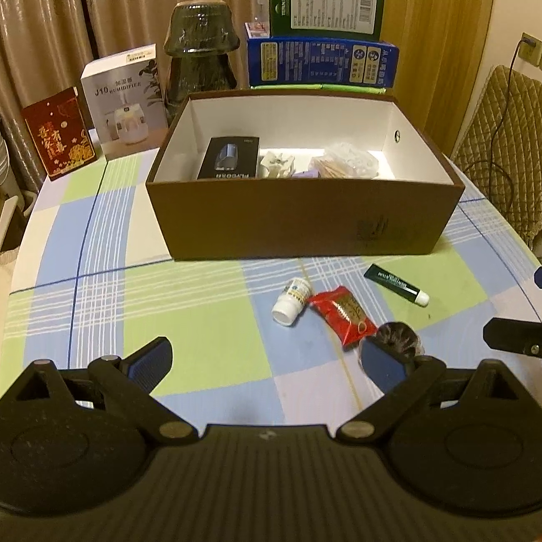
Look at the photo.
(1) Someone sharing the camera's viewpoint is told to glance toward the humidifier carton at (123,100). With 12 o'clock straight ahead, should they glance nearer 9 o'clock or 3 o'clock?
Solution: 9 o'clock
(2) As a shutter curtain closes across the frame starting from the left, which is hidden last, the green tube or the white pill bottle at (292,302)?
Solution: the green tube
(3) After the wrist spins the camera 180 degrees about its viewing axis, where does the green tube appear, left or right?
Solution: left
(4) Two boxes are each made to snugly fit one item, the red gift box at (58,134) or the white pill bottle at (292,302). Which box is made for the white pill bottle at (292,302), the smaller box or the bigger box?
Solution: the smaller box
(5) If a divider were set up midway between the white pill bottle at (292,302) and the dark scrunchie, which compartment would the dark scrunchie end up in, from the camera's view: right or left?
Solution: right
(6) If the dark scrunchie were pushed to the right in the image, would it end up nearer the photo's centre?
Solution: no
